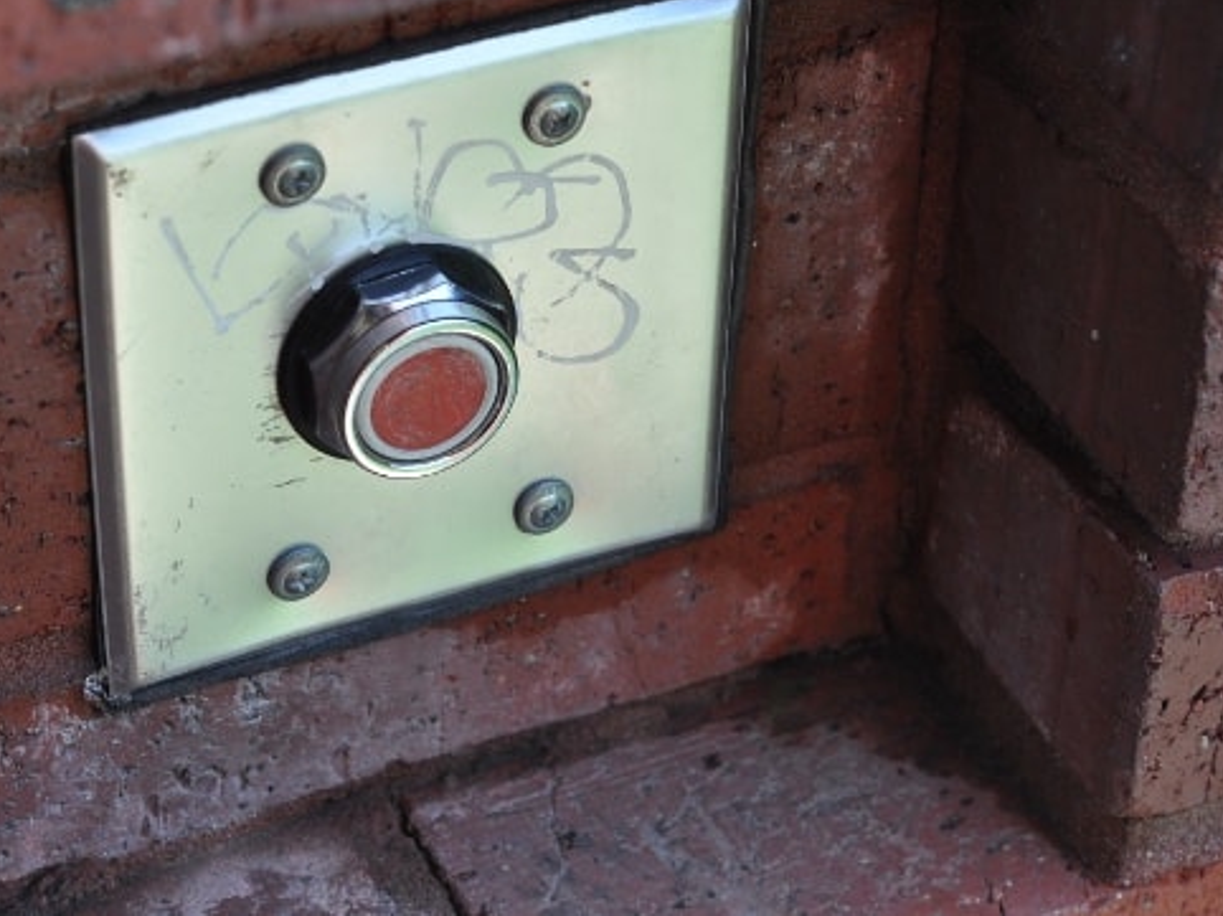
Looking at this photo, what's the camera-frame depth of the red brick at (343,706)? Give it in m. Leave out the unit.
0.697
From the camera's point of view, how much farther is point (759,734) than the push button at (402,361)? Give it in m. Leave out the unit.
0.105
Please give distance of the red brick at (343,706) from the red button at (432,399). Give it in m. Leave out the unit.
0.082
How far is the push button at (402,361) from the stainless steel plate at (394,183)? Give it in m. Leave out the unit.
0.029
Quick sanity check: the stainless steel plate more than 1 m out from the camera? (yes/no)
no
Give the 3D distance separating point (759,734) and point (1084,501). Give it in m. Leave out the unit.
0.090
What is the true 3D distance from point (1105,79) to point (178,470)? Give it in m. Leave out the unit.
0.165
